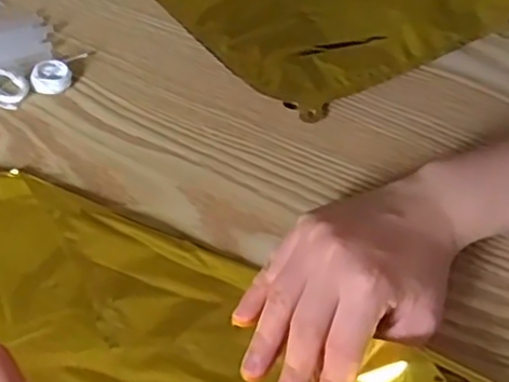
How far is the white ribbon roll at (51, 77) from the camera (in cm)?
46.8
